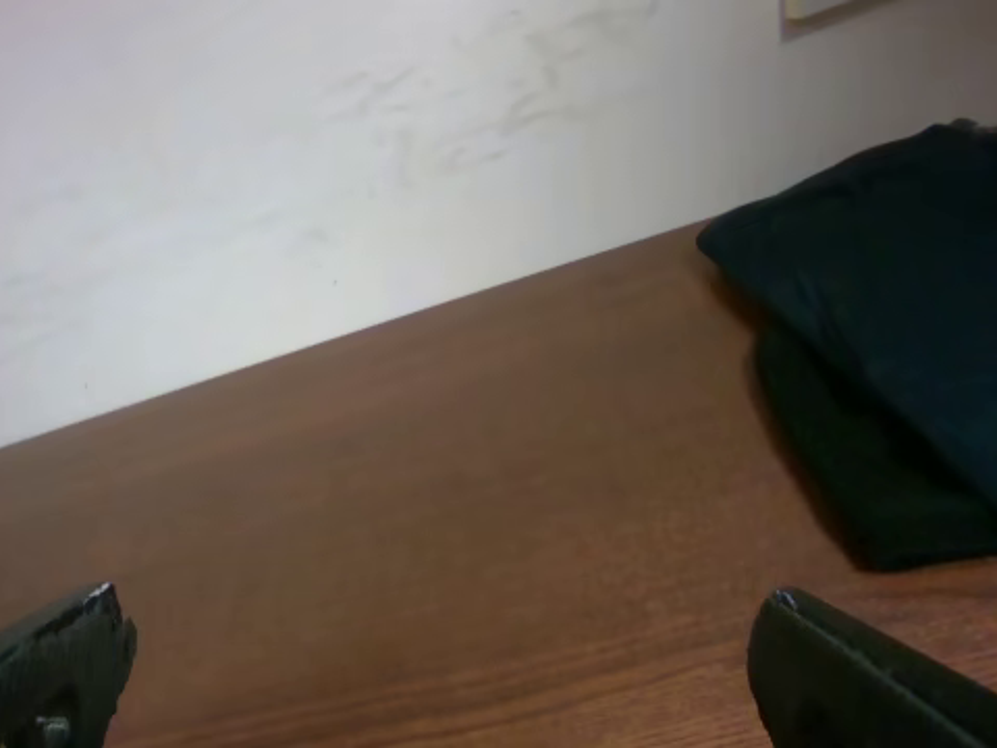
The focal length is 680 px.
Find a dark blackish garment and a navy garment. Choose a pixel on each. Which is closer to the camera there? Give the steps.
Dark blackish garment: at (908, 516), depth ≈ 26.8 cm
Navy garment: at (923, 258), depth ≈ 39.1 cm
Compare the depths: 26.8 < 39.1
Answer: dark blackish garment
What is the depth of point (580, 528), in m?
0.341
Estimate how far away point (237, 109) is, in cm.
54.2
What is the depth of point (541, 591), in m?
0.315
